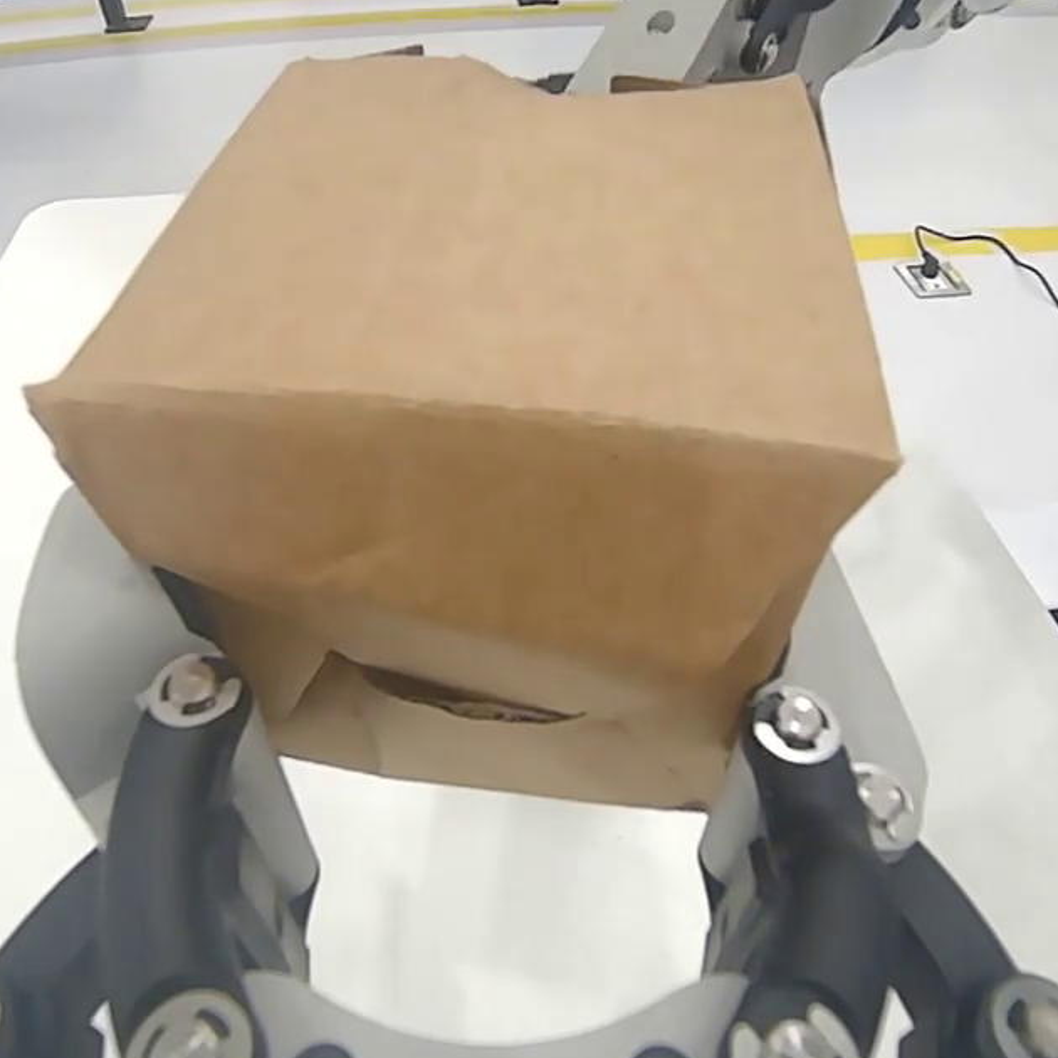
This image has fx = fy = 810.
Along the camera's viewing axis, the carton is 79 mm out.
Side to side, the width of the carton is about 81 mm.
